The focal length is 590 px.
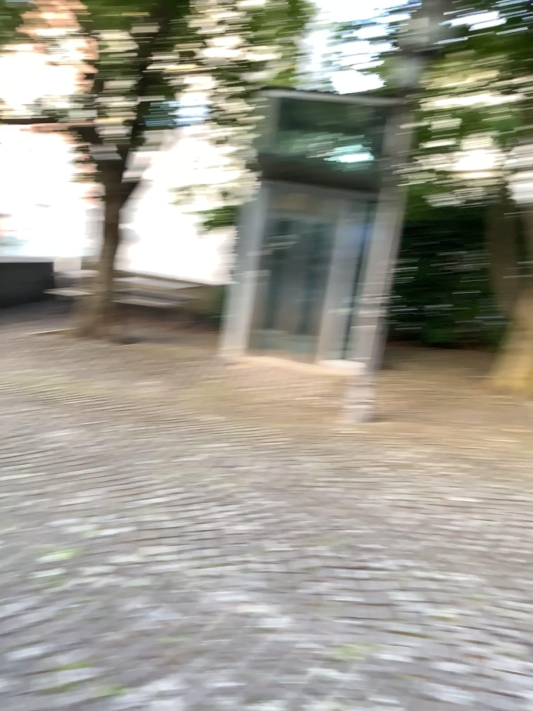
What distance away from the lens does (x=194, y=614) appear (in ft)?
6.91

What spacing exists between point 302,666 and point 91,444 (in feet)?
8.17

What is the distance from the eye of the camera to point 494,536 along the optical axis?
9.75ft

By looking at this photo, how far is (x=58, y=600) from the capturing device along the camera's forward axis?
2135mm

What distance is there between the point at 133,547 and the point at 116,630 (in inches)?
23.5

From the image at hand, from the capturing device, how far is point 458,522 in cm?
312

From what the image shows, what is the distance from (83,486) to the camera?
324 centimetres

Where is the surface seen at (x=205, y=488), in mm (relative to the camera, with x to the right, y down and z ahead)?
(-340, 799, 3334)

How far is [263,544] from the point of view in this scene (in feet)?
8.80

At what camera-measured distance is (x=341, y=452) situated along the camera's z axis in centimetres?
422

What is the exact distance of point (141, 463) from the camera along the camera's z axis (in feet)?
12.1

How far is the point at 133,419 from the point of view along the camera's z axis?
15.3ft

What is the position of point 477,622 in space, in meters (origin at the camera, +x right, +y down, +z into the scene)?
(0.78, 1.01, 2.18)

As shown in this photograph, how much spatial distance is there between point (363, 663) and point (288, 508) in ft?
4.11

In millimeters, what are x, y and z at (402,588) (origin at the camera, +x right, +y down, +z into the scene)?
(555, 975, 2381)

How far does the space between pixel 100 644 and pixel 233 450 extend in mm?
2249

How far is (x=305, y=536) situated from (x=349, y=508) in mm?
479
